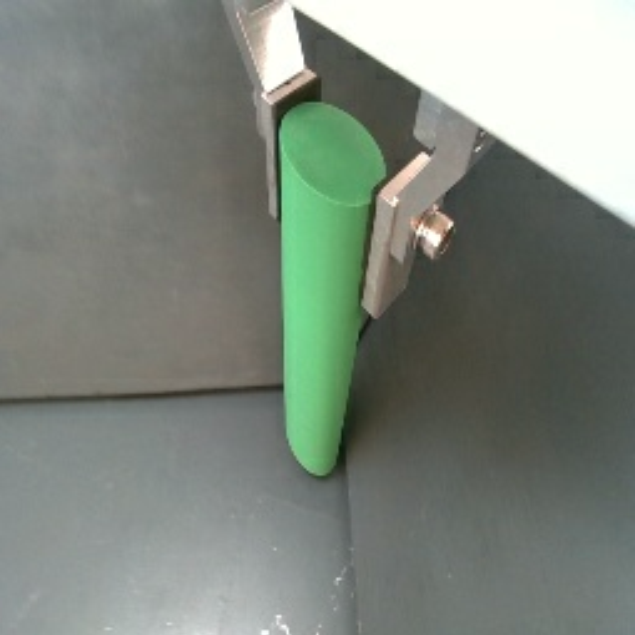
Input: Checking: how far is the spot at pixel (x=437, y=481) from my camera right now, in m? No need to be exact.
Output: 0.19 m
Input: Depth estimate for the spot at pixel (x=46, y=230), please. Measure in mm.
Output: 235 mm
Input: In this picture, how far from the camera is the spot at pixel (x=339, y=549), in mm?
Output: 217 mm
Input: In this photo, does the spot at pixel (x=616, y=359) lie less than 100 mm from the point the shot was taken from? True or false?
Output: False
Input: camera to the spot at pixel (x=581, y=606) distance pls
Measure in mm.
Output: 136 mm
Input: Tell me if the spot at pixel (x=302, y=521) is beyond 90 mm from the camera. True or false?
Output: True
